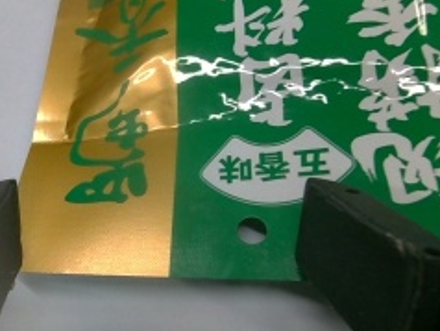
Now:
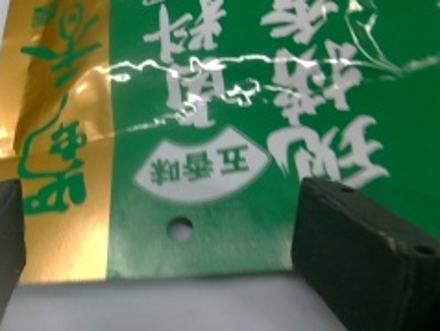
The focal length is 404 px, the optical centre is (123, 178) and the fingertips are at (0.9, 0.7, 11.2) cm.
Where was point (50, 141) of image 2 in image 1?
[107, 128]
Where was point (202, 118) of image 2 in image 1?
[277, 117]
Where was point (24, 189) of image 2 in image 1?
[79, 176]
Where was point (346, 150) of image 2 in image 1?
out of view
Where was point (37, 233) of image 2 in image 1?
[91, 223]
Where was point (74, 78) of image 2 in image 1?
[136, 65]
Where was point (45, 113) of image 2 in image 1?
[102, 99]
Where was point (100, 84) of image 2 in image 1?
[165, 73]
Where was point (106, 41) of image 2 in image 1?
[173, 29]
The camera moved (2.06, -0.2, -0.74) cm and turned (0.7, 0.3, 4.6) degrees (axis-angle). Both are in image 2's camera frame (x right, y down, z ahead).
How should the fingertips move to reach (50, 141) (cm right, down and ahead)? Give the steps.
In image 1: (107, 128)
Lens distortion: small
Without the rotation = (107, 128) rotated by (-0.7, -0.3, -4.6) degrees = (101, 135)
Disparity in x = 101 − 50 = 51 px
Pixels from centre = 101 − 123 = -22 px
Depth = (focal length × move right − pixels from centre × move ahead) / disparity = (404 × 2.06 − (-22) × (-0.74)) / 51 = (832.24 − 16.28) / 51 = 815.96 / 51 = 16.0 cm
Right of the camera = (x − centre x) × depth / focal length = (50 − 123) × 16.0 / 404 = -2.9 cm
Down from the camera = (y − centre y) × depth / focal length = (141 − 178) × 16.0 / 404 = -1.5 cm
From the fingertips = (right, down, depth) − fingertips = (-2.9, -1.5, 16.0) − (0.9, 0.7, 11.2) = (-3.8, -2.2, 4.8) cm
Would the fingertips close on that exact spot? no
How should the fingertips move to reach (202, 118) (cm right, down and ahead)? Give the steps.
In image 1: (277, 117)
Lens distortion: small
Without the rotation = (277, 117) rotated by (-0.7, -0.3, -4.6) degrees = (269, 110)
Disparity in x = 269 − 202 = 67 px
Pixels from centre = 269 − 123 = 146 px
Depth = (focal length × move right − pixels from centre × move ahead) / disparity = (404 × 2.06 − 146 × (-0.74)) / 67 = (832.24 − (-108.04)) / 67 = 940.28 / 67 = 14.0 cm
Right of the camera = (x − centre x) × depth / focal length = (202 − 123) × 14.0 / 404 = 2.7 cm
Down from the camera = (y − centre y) × depth / focal length = (118 − 178) × 14.0 / 404 = -2.1 cm
From the fingertips = (right, down, depth) − fingertips = (2.7, -2.1, 14.0) − (0.9, 0.7, 11.2) = (1.8, -2.8, 2.8) cm
Would the fingertips close on that exact spot? no
